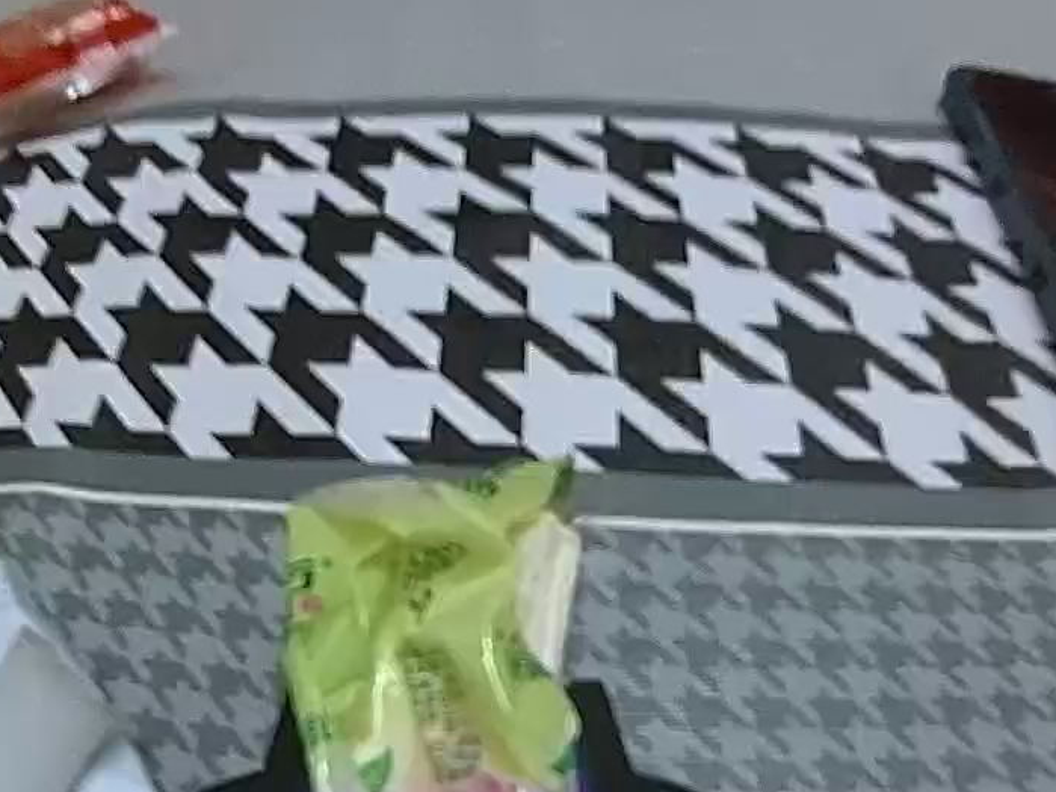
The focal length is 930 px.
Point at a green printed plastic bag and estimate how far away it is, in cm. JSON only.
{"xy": [429, 596], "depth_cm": 11.2}
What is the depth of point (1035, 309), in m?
0.185
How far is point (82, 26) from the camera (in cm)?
24.8
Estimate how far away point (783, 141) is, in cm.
22.6
